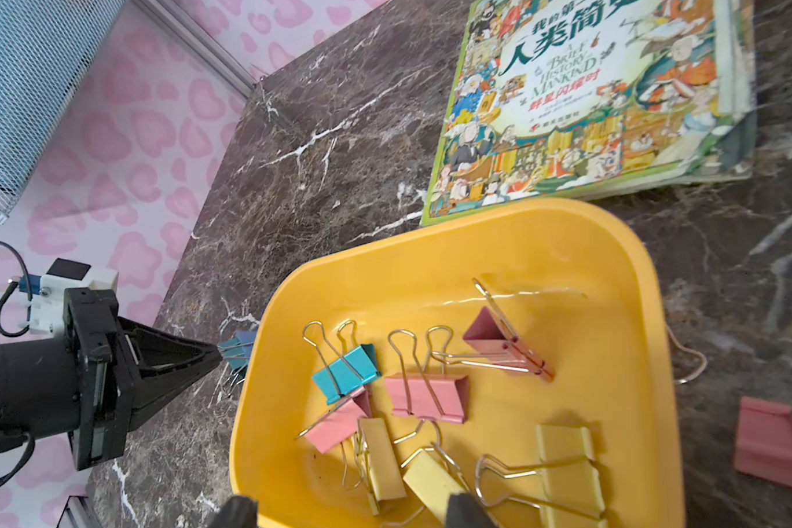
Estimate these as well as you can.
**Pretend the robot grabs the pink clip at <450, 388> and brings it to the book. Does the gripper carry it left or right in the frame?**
right

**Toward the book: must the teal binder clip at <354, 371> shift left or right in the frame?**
right

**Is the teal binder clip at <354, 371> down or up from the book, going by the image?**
down

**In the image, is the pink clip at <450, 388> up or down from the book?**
down

